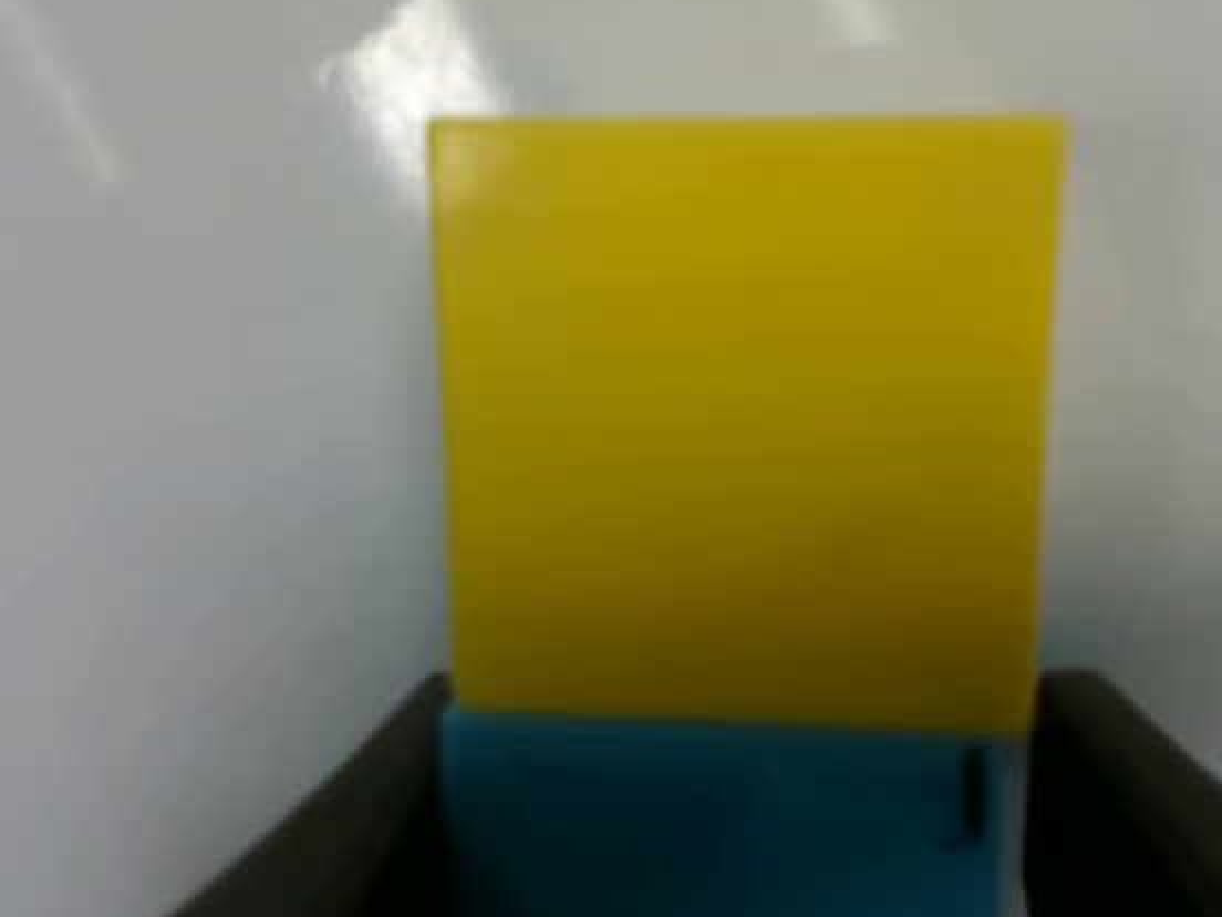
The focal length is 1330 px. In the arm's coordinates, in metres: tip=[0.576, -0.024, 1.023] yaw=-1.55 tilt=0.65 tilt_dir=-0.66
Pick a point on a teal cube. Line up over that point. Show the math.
Teal cube: at (709, 816)
Spot straight below the gripper: (755, 780)
Gap right in the picture ~ -0.013 m
Gap up in the picture ~ 0.001 m
Picture right, in the arm's axes = (cos(yaw), sin(yaw)) = (cos(-1.55), sin(-1.55)) = (0.021, -1.000)
Picture up, in the arm's axes = (-sin(yaw), cos(yaw)) = (1.000, 0.021)
Move = gap right * picture right + gap up * picture up = -0.013 * (0.021, -1.000) + 0.001 * (1.000, 0.021) = (0.001, 0.013) m
Target = tip + move = (0.576, -0.024) + (0.001, 0.013) = (0.577, -0.011) m
Distance to move = sqrt(0.001**2 + 0.013**2) = 0.013 m
Lined up to begin with (within 0.02 m)? 0.013 < 0.02, so yes
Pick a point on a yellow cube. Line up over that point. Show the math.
Yellow cube: at (742, 419)
Spot straight below the gripper: (755, 780)
Gap right in the picture ~ -0.013 m
Gap up in the picture ~ 0.029 m
Picture right, in the arm's axes = (cos(yaw), sin(yaw)) = (cos(-1.55), sin(-1.55)) = (0.021, -1.000)
Picture up, in the arm's axes = (-sin(yaw), cos(yaw)) = (1.000, 0.021)
Move = gap right * picture right + gap up * picture up = -0.013 * (0.021, -1.000) + 0.029 * (1.000, 0.021) = (0.029, 0.014) m
Target = tip + move = (0.576, -0.024) + (0.029, 0.014) = (0.605, -0.010) m
Distance to move = sqrt(0.029**2 + 0.014**2) = 0.032 m
Lined up to begin with (within 0.02 m)? 0.032 >= 0.02, so no
